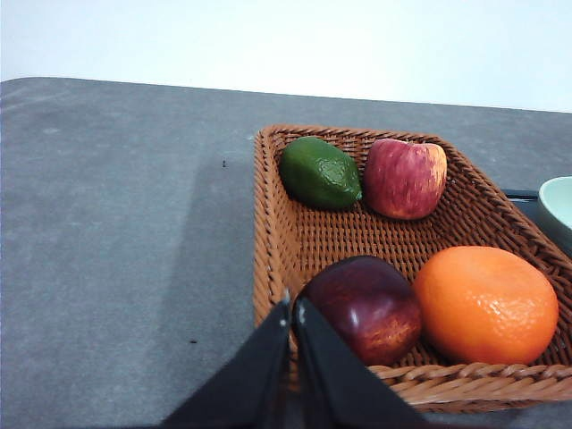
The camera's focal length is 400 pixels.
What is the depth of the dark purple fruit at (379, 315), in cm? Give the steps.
True size ≈ 5.8 cm
Opposite edges: (331, 265), (410, 347)
Size in the image = √((410 - 331)² + (347 - 265)²) = 114 px
Distance from the camera = focal length × true size / size in the image = 400 × 5.8 / 114 = 20.4 cm
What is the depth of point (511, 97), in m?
0.754
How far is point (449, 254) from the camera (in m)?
0.247
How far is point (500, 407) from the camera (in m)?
0.220
